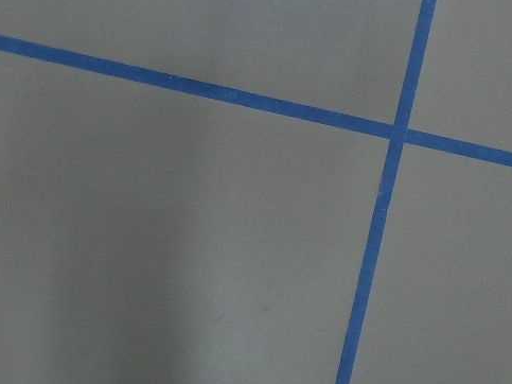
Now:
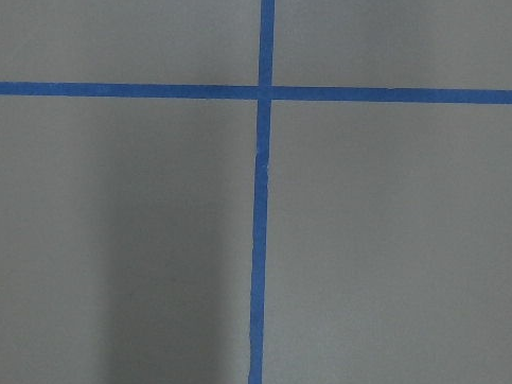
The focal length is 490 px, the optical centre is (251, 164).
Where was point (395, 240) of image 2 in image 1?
[496, 304]
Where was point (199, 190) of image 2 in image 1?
[313, 220]
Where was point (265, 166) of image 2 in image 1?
[384, 208]
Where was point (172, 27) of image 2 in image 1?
[316, 44]
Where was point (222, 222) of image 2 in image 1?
[329, 257]
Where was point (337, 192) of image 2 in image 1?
[450, 248]
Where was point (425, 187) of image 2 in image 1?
out of view
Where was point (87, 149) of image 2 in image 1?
[201, 154]
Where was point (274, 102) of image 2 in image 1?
[405, 145]
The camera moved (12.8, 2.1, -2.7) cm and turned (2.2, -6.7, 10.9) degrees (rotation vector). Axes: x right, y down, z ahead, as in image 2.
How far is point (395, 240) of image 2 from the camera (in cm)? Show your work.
In image 1: (496, 304)
Lens distortion: small
With the camera's turn undone = (496, 304) rotated by (-2.2, 6.7, -10.9) degrees = (602, 277)
Disparity in x = 602 - 395 = 207 px
Pixels from centre = 602 - 251 = 351 px
Depth = (focal length * move right - pixels from centre * move ahead) / disparity = (490 * 12.8 - 351 * (-2.7)) / 207 = (6272 - (-947.7)) / 207 = 7219.7 / 207 = 34.9 cm
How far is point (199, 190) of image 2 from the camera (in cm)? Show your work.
In image 1: (313, 220)
Lens distortion: small
With the camera's turn undone = (313, 220) rotated by (-2.2, 6.7, -10.9) degrees = (384, 222)
Disparity in x = 384 - 199 = 185 px
Pixels from centre = 384 - 251 = 133 px
Depth = (focal length * move right - pixels from centre * move ahead) / disparity = (490 * 12.8 - 133 * (-2.7)) / 185 = (6272 - (-359.1)) / 185 = 6631.1 / 185 = 35.8 cm
